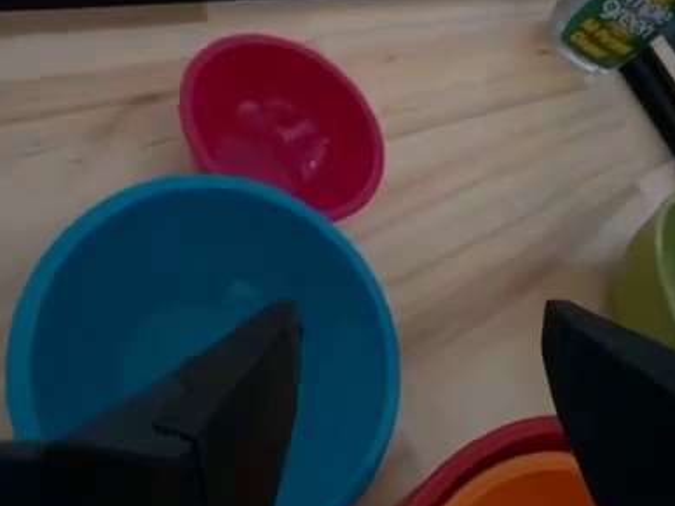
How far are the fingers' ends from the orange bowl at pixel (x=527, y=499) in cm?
17.1
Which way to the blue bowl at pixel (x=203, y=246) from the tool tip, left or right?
left
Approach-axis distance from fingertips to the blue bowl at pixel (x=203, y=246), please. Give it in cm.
14.8
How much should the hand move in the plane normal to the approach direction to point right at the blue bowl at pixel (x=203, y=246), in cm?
left: 9.3 / down: 4.2
